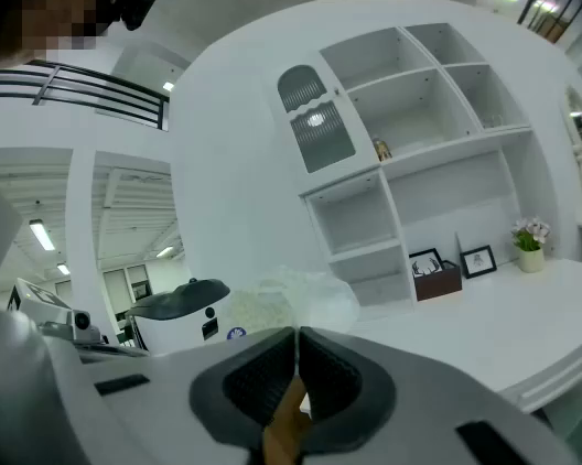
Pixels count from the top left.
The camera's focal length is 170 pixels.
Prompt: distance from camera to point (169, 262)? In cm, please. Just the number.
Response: 477.6

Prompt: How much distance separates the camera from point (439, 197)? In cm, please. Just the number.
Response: 58.7

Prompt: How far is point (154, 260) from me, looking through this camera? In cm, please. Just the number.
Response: 495.4

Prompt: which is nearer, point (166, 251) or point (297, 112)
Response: point (297, 112)

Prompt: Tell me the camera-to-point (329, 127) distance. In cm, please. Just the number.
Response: 54.8

